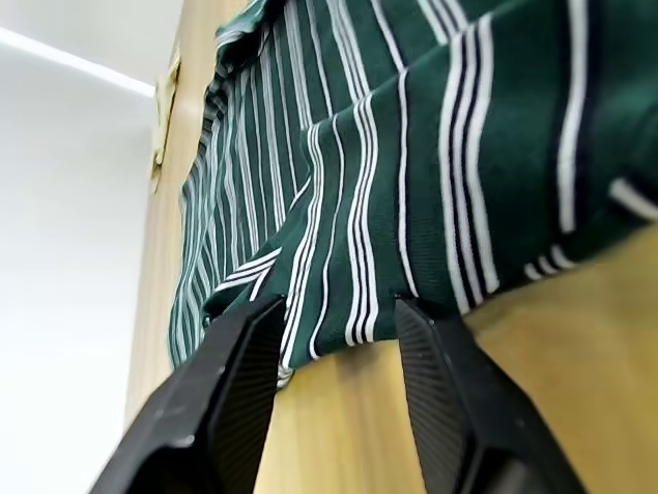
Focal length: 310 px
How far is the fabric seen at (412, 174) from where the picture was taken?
0.098 m
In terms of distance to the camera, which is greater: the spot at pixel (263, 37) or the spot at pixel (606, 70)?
the spot at pixel (263, 37)
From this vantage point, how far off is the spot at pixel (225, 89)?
0.298 m
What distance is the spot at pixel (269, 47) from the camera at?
0.232 m
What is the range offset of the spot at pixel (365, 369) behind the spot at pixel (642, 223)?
0.054 m
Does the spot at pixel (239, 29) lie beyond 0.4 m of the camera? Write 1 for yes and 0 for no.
0
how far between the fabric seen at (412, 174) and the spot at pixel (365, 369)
0.073 m
